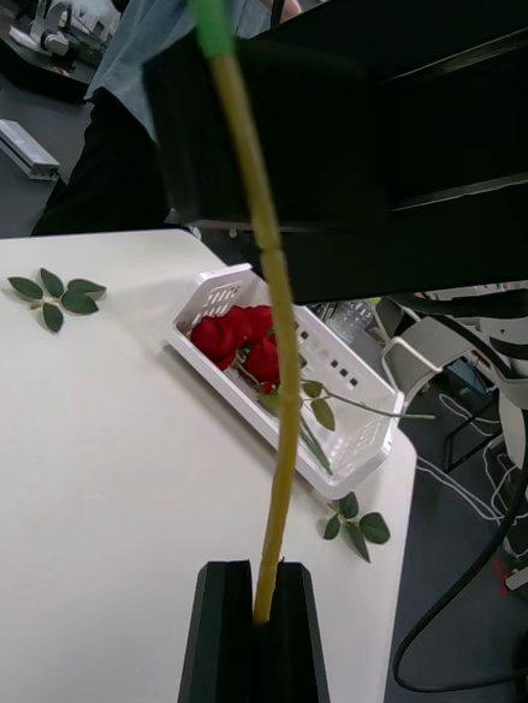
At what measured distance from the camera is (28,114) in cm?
283.9

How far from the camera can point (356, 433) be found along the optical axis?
82.3 cm

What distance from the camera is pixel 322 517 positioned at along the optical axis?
65.9 cm

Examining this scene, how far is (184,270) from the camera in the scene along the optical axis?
3.064ft

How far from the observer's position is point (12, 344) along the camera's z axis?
1.726 feet

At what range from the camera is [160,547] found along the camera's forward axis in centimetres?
46.4

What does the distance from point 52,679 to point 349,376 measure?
0.642m

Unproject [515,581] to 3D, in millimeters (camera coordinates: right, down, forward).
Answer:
(1277, 1170, 2420)

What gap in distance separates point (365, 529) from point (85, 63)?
14.556 ft

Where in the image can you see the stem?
[280,439]

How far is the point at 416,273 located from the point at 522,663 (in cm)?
258.6

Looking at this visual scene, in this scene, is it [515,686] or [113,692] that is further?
[515,686]

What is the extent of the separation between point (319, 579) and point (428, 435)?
9.305 feet

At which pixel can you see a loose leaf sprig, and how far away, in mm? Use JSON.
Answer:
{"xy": [55, 299], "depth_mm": 622}

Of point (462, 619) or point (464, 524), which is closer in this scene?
point (462, 619)

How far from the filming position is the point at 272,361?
74.1cm

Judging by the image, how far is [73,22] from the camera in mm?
3802

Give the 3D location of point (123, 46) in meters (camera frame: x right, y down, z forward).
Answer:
(-0.329, -0.716, 1.072)

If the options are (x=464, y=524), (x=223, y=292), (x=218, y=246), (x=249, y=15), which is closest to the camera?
(x=223, y=292)
